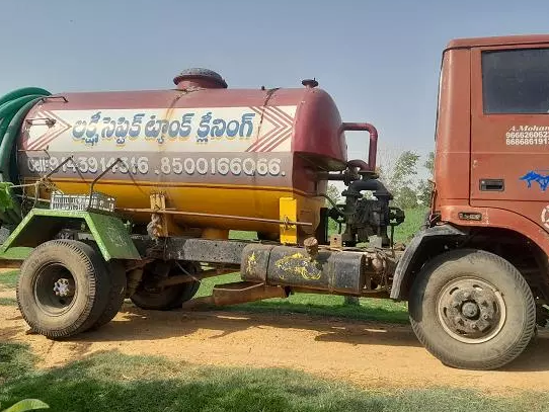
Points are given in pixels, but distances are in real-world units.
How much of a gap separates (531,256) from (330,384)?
257 cm

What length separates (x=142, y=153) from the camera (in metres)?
6.34

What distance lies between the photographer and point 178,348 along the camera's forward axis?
17.5 feet

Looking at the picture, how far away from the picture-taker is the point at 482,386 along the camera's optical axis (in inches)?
162

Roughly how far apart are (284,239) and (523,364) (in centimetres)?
276

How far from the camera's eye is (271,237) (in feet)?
21.3

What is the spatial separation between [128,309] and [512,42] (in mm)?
6123

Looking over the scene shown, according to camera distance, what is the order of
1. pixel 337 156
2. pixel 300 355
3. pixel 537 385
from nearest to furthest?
pixel 537 385 → pixel 300 355 → pixel 337 156

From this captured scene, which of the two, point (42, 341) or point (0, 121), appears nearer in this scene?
point (42, 341)

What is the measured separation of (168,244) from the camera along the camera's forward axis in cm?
638

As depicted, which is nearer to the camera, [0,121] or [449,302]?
[449,302]

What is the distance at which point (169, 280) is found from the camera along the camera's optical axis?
676 cm

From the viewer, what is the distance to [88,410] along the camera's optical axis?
11.5 feet

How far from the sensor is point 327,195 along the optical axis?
6690 millimetres

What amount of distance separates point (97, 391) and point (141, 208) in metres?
3.17

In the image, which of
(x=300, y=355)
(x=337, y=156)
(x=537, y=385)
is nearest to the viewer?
(x=537, y=385)

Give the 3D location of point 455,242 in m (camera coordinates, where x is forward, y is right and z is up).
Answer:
(5.10, 1.82, -0.37)

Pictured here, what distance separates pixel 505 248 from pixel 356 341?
6.27ft

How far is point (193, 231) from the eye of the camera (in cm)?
674

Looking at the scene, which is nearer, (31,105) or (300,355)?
(300,355)

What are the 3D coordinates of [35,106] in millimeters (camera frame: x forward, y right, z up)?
(7017, -3255, 1356)

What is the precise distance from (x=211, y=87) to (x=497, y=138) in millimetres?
3777

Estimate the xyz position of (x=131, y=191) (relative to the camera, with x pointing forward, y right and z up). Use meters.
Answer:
(6.51, -1.82, 0.18)
